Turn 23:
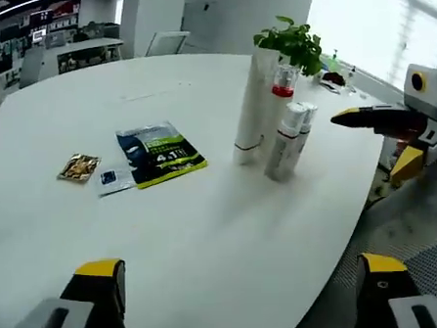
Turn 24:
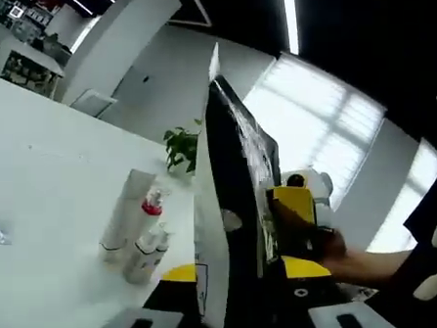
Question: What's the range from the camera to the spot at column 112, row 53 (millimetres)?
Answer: 2312

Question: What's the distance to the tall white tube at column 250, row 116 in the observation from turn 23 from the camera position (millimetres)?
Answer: 291

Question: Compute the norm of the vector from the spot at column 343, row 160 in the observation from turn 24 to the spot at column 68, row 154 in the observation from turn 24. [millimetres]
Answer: 2655

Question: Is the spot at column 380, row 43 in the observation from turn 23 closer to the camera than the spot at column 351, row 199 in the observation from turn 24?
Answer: yes

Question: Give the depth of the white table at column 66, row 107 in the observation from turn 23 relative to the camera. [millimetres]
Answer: 451

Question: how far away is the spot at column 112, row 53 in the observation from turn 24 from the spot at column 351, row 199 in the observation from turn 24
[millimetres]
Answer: 3677

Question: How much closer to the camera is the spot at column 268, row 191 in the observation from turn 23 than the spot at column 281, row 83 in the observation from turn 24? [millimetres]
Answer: 2333

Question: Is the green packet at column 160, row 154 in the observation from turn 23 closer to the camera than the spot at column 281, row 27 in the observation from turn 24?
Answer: yes

